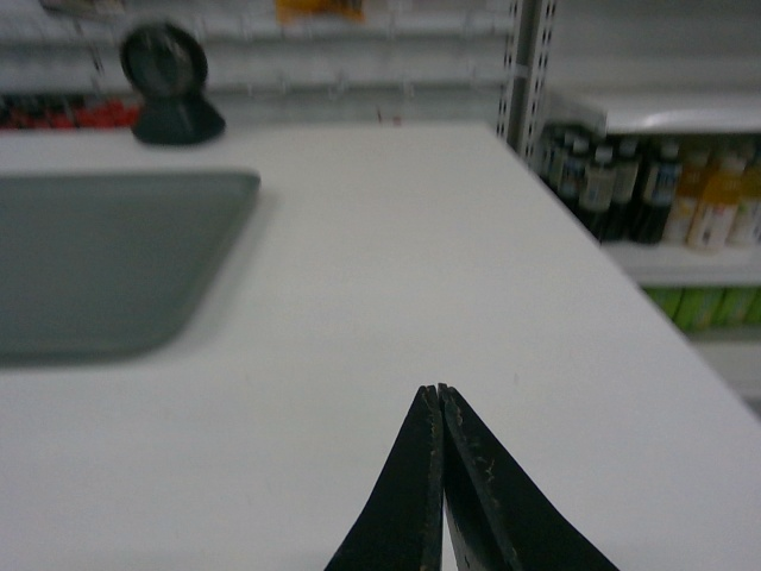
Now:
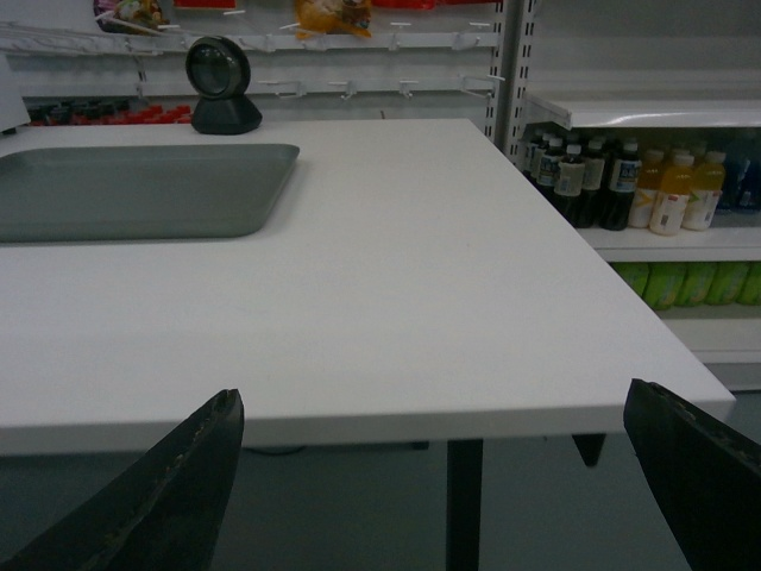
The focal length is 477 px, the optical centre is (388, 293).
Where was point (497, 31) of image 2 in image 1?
[513, 14]
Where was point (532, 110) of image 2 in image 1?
[552, 106]
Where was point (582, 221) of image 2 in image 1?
[610, 234]
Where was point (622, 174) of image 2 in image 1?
[659, 183]
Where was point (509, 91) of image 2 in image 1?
[525, 84]
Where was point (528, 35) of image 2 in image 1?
[549, 18]
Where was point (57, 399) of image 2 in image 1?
out of view
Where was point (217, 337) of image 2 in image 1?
out of view
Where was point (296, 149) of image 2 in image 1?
[256, 178]
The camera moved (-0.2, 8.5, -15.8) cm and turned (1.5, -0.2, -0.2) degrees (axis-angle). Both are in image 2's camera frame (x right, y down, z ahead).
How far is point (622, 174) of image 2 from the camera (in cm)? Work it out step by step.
In image 1: (659, 183)
Lens distortion: small
With the camera's turn undone = (659, 183) rotated by (-1.5, 0.2, 0.2) degrees = (660, 197)
Parallax in x = 660 - 622 = 38 px
Pixels from centre = 660 - 388 = 272 px
Depth = (focal length * move right - pixels from centre * move ahead) / parallax = (477 * (-0.2) - 272 * (-15.8)) / 38 = (-95.4 - (-4297.6)) / 38 = 4202.2 / 38 = 110.6 cm
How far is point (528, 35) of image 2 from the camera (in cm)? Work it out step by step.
In image 1: (549, 18)
Lens distortion: small
With the camera's turn undone = (549, 18) rotated by (-1.5, 0.2, 0.2) degrees = (549, 35)
Parallax in x = 549 - 528 = 21 px
Pixels from centre = 549 - 388 = 161 px
Depth = (focal length * move right - pixels from centre * move ahead) / parallax = (477 * (-0.2) - 161 * (-15.8)) / 21 = (-95.4 - (-2543.8)) / 21 = 2448.4 / 21 = 116.6 cm
